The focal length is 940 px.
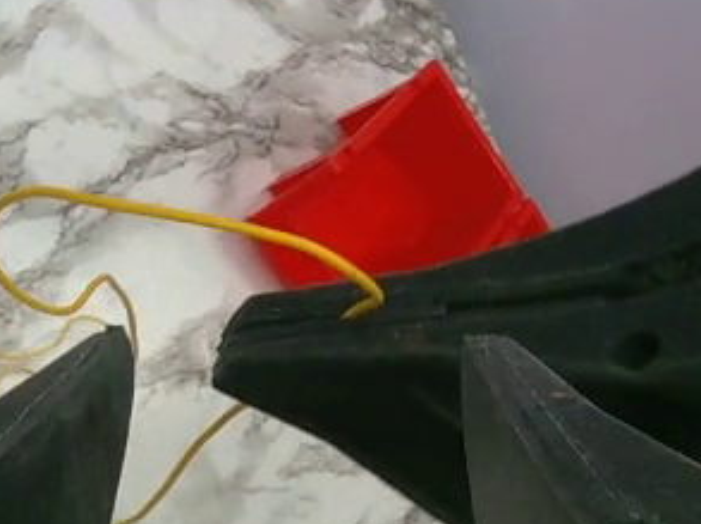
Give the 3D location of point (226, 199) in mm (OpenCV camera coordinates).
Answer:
(-79, -40, 593)

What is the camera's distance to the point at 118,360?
0.472ft

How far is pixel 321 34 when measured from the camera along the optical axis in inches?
27.24

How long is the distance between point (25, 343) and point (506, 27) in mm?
511

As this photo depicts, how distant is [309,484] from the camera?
1.909 ft

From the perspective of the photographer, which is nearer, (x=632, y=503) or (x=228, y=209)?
(x=632, y=503)

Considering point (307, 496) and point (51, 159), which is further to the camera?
point (307, 496)

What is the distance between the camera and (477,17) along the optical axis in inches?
32.63

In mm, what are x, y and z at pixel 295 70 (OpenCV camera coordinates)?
(-39, -136, 663)

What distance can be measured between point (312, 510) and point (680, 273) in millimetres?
441

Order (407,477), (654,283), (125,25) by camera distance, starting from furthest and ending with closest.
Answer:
(125,25)
(407,477)
(654,283)

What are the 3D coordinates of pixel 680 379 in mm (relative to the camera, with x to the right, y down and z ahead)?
(56, 20, 159)

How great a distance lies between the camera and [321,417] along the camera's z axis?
0.19 metres

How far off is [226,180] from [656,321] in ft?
1.50

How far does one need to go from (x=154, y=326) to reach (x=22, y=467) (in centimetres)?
44.2

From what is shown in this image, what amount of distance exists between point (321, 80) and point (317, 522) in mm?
309

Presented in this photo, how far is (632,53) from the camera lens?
74.7cm

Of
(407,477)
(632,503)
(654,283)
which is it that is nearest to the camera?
(632,503)

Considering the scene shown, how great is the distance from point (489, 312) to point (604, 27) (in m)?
0.64

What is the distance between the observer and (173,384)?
53.5 cm

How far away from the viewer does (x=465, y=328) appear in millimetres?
177

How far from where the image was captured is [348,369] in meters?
0.18
